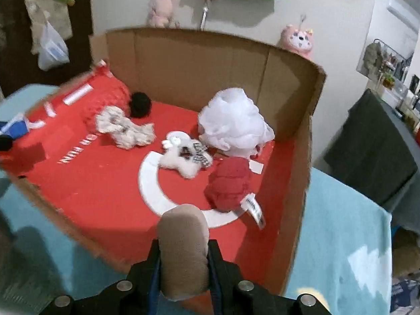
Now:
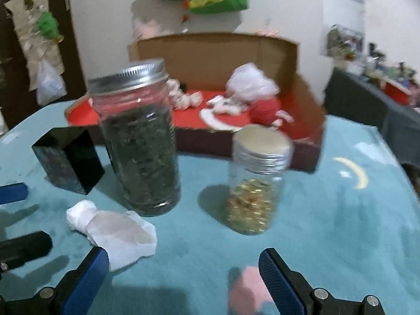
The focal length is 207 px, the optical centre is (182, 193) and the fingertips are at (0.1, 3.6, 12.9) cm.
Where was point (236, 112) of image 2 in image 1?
[191, 171]
